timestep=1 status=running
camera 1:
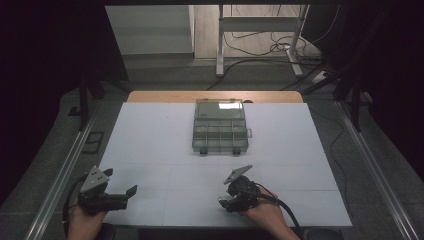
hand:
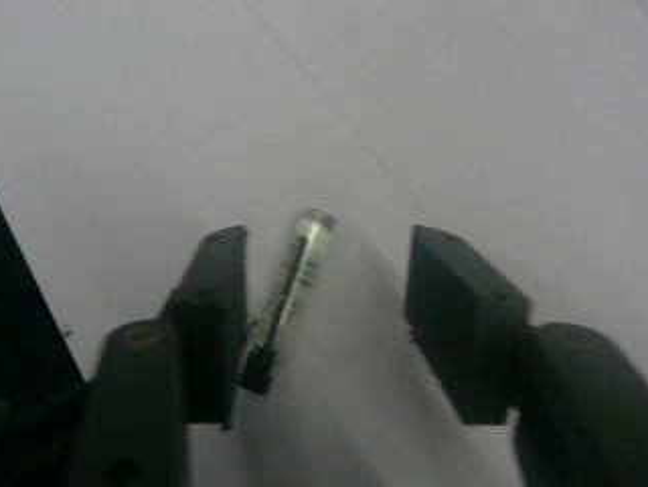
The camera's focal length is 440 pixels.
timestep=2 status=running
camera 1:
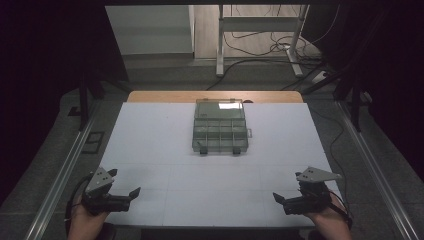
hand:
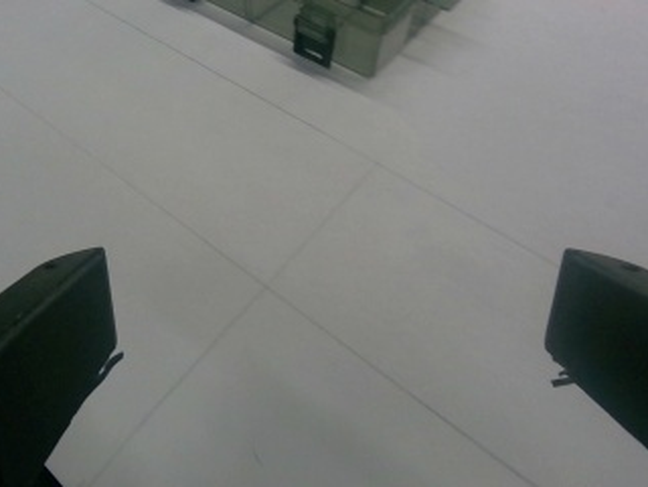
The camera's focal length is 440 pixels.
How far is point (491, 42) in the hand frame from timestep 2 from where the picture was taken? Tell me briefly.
About 11.8 in from the camera.

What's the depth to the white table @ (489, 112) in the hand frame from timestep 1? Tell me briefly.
About 5.4 in from the camera.

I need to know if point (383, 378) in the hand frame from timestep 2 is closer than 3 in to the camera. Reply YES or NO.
NO

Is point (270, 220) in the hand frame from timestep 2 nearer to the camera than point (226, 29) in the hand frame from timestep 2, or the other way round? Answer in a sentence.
Pretty sure it's point (270, 220) in the hand frame from timestep 2.

